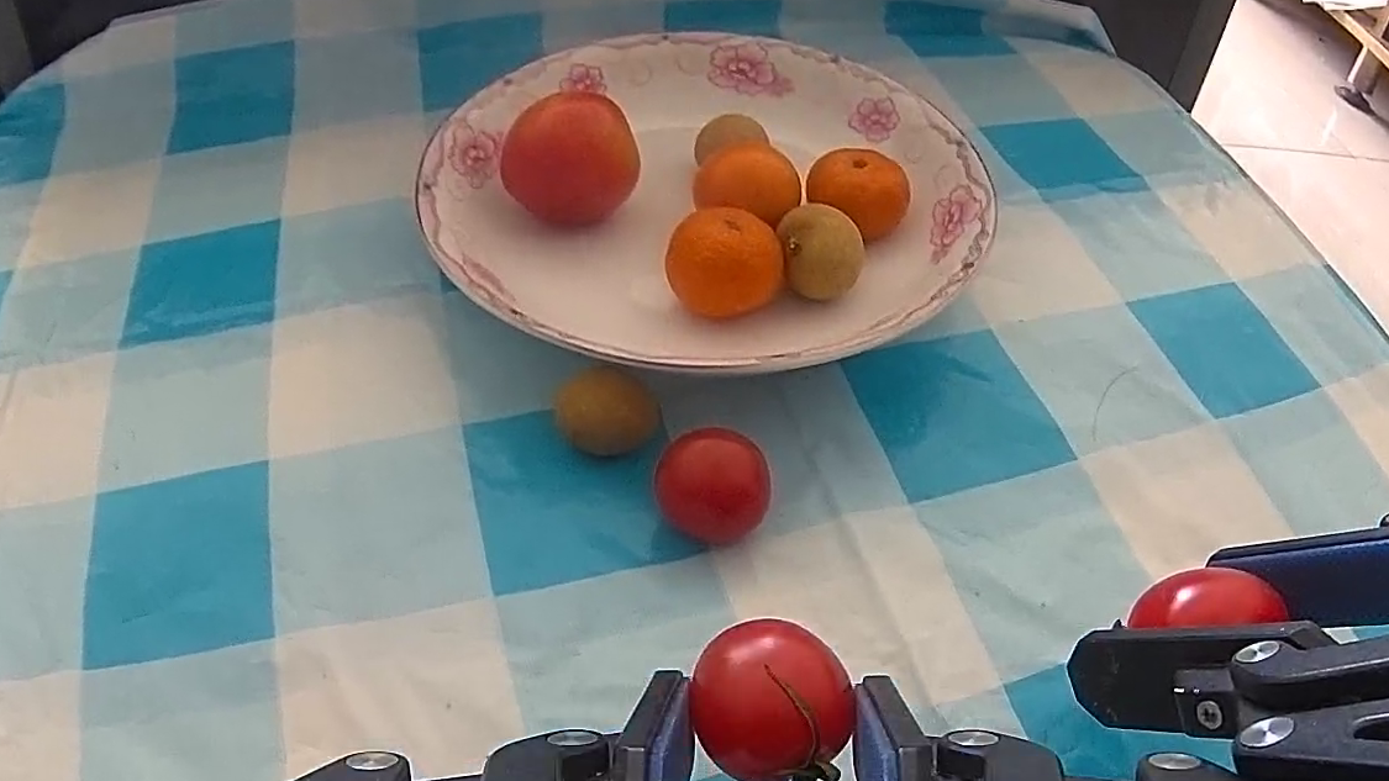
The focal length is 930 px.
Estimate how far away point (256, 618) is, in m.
0.198
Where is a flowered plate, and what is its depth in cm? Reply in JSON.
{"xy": [593, 294], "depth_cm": 27.1}
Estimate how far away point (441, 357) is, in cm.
25.8
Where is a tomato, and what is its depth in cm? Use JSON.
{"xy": [709, 483], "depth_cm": 21.8}
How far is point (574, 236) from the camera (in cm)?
28.5
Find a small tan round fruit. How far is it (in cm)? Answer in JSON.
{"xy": [819, 238], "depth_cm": 26.3}
